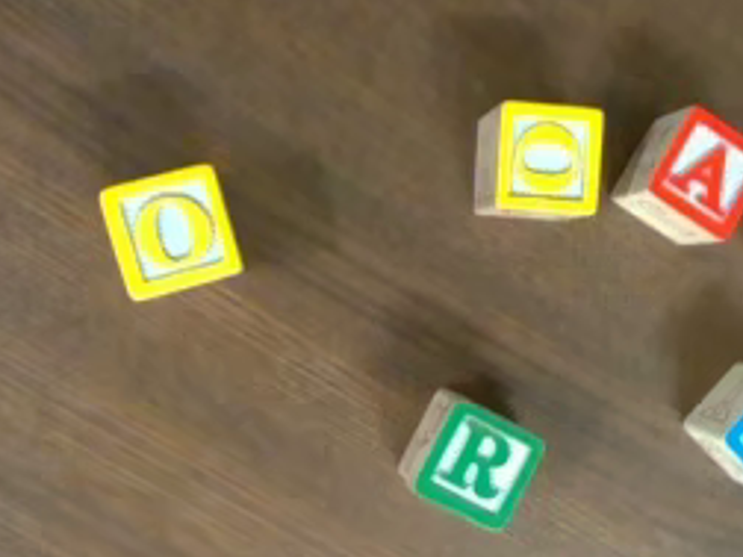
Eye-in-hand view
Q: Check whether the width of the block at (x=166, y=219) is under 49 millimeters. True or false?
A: True.
